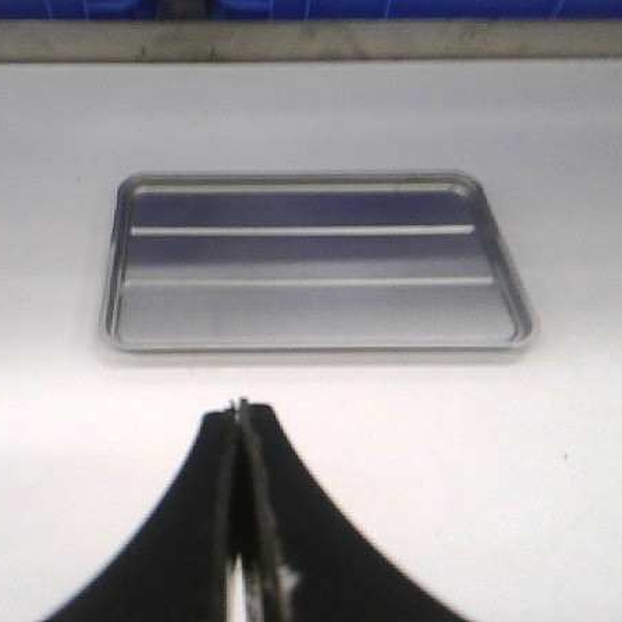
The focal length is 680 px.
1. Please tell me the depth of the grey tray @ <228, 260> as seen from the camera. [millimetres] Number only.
414
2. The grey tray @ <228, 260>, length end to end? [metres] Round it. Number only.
0.24
